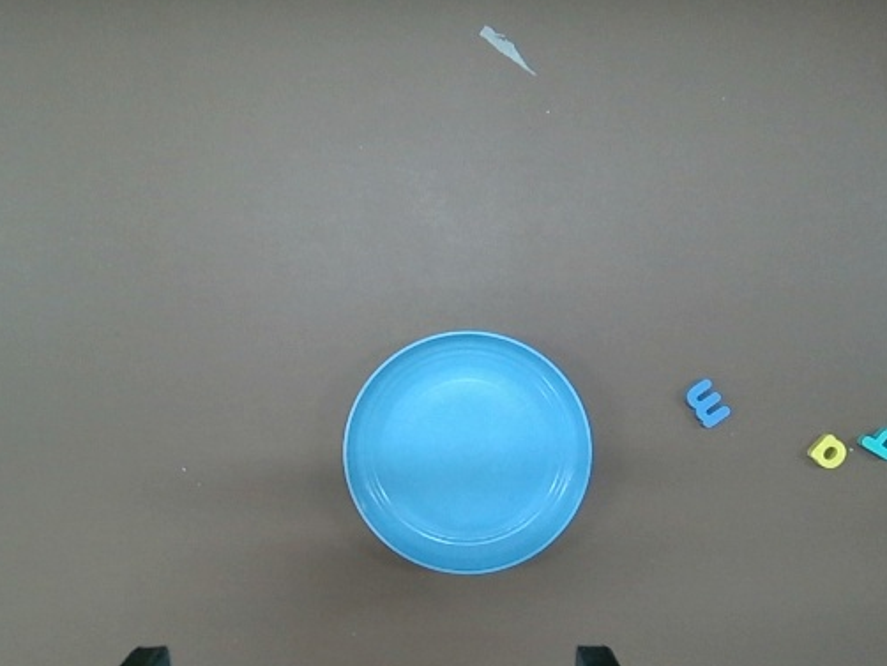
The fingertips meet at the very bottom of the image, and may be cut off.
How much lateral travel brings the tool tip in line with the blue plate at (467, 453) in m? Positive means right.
0.049
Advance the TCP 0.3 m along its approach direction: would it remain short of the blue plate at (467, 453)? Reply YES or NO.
YES
